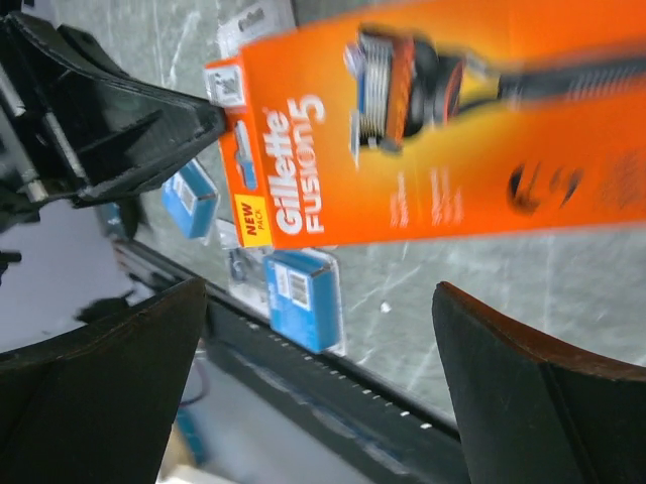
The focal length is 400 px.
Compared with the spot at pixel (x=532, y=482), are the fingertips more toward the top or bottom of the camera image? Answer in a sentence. The fingertips are closer to the top edge than the spot at pixel (x=532, y=482).
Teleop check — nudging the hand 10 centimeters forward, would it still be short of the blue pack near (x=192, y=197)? yes
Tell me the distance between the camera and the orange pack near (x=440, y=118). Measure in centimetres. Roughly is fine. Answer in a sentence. I'd say 16 centimeters.
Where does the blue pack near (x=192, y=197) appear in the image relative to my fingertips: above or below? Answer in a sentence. In the image, the blue pack near (x=192, y=197) is above the fingertips.
